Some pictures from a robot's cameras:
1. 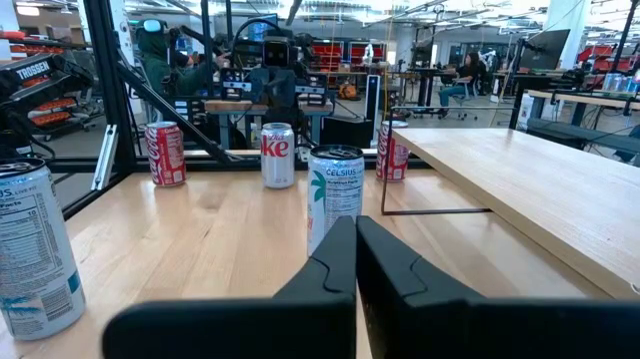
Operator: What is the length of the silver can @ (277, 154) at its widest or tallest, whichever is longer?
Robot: 13cm.
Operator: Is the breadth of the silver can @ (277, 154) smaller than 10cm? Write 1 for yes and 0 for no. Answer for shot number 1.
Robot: 1
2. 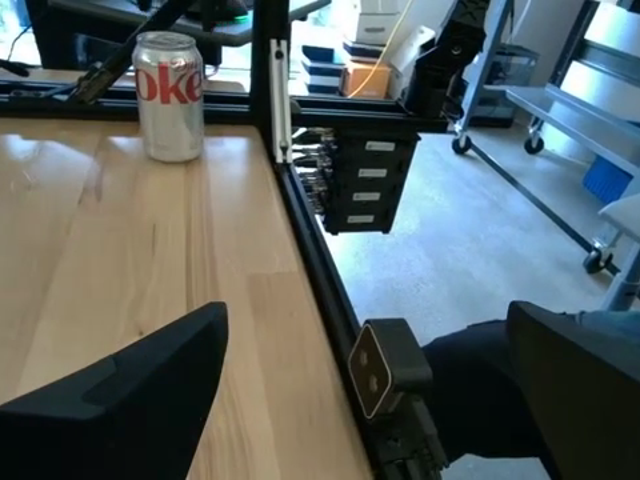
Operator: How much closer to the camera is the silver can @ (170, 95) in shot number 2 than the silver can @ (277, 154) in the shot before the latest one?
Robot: 19cm.
